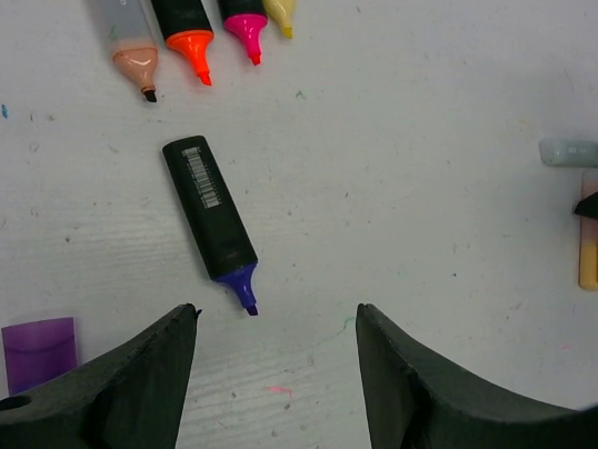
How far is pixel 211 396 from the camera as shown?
0.22m

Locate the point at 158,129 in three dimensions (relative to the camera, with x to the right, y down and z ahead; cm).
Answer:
(-7.4, -5.0, 23.1)

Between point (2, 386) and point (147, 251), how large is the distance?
0.08 meters

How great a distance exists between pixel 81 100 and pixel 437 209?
239 millimetres

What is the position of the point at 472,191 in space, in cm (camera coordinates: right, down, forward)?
(13.8, -2.6, 34.0)

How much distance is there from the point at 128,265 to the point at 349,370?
0.14 meters

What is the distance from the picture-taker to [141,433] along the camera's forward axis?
0.09 metres

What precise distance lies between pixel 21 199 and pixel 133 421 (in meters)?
0.15

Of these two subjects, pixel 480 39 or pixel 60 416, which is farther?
pixel 480 39

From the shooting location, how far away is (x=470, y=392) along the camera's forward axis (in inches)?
2.96

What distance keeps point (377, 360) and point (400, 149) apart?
224 millimetres

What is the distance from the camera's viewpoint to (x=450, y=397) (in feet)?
0.24

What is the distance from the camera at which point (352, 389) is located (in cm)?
26.2

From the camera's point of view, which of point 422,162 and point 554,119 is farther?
point 554,119

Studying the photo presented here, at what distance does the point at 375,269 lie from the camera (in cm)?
28.4

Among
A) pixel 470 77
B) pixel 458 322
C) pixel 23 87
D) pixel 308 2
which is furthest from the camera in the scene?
pixel 470 77

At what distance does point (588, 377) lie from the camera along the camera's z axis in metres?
0.38

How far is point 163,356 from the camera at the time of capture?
0.11 metres

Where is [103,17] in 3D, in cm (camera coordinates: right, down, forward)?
(-9.6, -10.2, 21.7)

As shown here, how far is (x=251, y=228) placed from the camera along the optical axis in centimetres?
24.7

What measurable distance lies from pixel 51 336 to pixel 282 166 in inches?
5.89

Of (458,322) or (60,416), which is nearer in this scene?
(60,416)

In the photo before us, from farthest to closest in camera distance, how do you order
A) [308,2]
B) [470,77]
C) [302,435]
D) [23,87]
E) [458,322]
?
[470,77], [458,322], [308,2], [302,435], [23,87]
